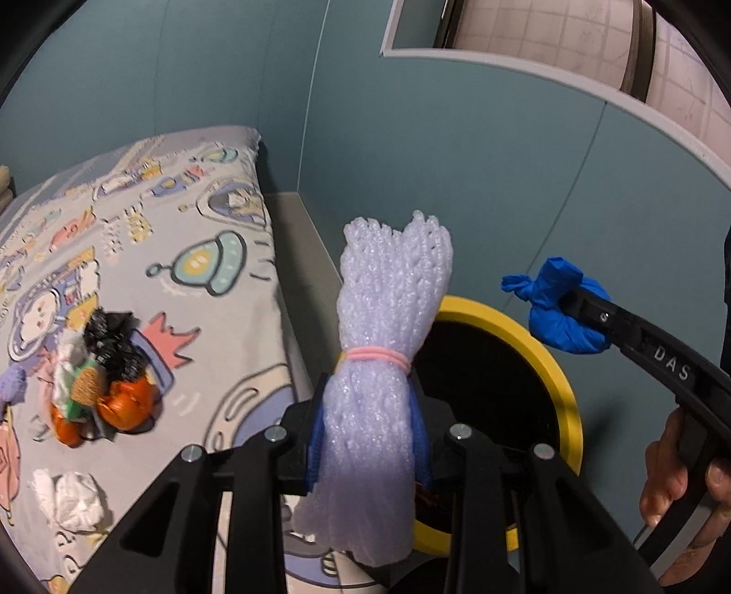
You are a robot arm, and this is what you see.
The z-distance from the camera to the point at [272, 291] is 36.9 centimetres.
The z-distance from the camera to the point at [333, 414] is 8.6 centimetres.
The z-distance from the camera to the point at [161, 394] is 23.1 centimetres.
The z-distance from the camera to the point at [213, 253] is 39.4 centimetres.
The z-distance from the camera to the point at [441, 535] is 14.5 centimetres.
